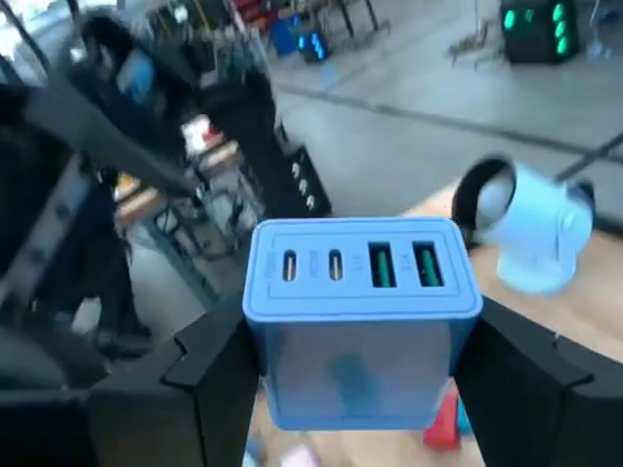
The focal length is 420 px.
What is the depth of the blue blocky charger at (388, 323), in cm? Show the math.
Physical size ≈ 4.2 cm
Opposite edges: (250, 325), (473, 322)
Apparent size = √((473 − 250)² + (325 − 322)²) = 223 px
Distance = focal length × physical size / apparent size = 420 × 4.2 / 223 = 7.9 cm
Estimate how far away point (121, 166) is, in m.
0.141
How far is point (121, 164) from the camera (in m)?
0.141
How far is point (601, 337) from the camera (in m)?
0.494
